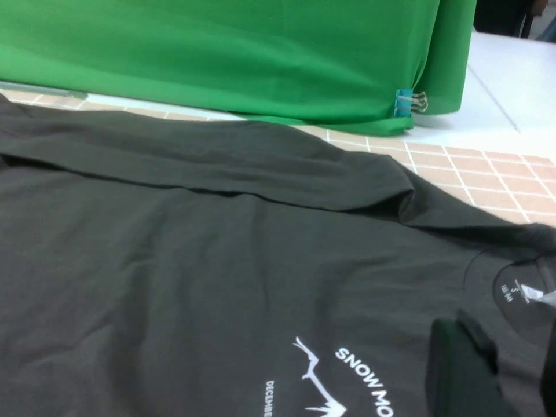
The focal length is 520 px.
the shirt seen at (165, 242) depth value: 410 millimetres
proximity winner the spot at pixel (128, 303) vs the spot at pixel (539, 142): the spot at pixel (128, 303)
